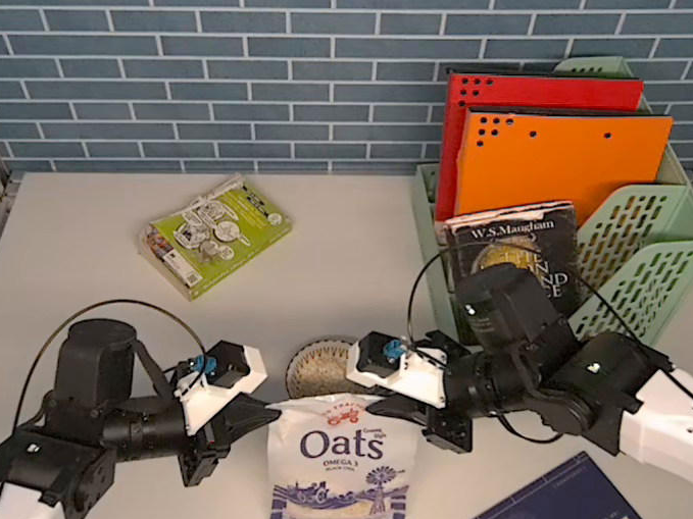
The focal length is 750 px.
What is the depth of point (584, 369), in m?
0.572
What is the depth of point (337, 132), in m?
1.203
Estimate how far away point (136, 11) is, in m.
1.035
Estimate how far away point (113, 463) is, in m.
0.624
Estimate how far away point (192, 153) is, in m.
1.239
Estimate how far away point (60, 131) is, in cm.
120.2
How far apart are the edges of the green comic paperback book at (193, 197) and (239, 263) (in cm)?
13.2
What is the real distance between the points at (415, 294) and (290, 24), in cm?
54.5
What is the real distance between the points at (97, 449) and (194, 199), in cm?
57.5
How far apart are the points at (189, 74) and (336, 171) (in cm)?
30.1
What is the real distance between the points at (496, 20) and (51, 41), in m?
0.627
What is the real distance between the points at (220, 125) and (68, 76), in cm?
23.7
